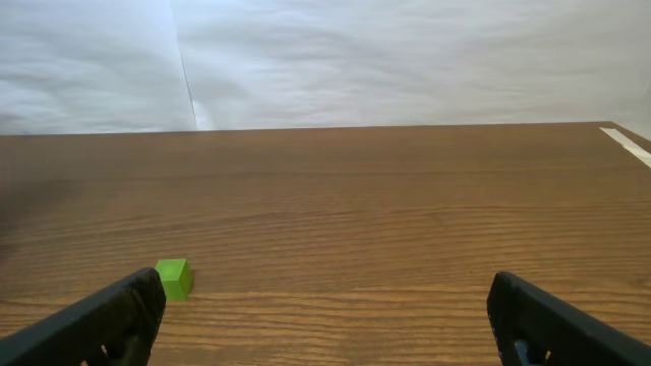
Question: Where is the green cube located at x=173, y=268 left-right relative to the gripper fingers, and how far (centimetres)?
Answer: left by 14.1 centimetres

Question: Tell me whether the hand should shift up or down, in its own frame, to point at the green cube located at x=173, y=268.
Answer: down

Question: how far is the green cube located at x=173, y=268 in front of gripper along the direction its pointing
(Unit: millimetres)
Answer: 156 millimetres

